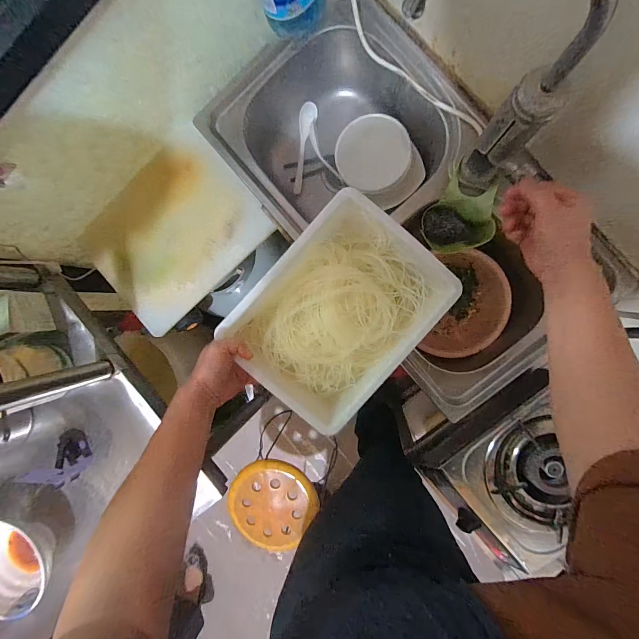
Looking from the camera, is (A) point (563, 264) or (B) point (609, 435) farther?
(A) point (563, 264)

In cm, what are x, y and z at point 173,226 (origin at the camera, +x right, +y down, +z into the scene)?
(-33.9, -21.5, 77.3)

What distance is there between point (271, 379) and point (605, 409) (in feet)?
1.382

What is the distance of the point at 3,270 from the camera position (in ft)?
1.841

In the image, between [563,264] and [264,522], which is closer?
[563,264]

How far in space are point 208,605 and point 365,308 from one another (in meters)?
1.691

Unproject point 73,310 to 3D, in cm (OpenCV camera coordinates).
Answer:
(-49.5, -1.7, 67.1)

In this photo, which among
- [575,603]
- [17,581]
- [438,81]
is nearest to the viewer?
[575,603]

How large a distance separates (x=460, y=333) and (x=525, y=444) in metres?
0.259

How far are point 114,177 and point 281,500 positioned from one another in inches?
38.18

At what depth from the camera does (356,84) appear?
0.704 m

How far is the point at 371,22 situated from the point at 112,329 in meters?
0.867

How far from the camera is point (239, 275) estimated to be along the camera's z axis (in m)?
0.839

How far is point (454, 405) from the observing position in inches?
23.71

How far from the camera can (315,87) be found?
0.748 m

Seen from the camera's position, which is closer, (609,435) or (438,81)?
(609,435)

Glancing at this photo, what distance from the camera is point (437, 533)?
67.5 centimetres

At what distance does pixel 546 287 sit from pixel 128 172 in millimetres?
802

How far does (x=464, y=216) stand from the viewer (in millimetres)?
604

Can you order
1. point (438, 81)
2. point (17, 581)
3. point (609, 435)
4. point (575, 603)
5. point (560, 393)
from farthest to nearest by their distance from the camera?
point (17, 581)
point (438, 81)
point (560, 393)
point (609, 435)
point (575, 603)

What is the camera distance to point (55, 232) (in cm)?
69.3

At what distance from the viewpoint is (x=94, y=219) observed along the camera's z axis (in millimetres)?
735

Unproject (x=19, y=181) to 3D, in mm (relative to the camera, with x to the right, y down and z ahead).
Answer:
(-507, -233, 565)
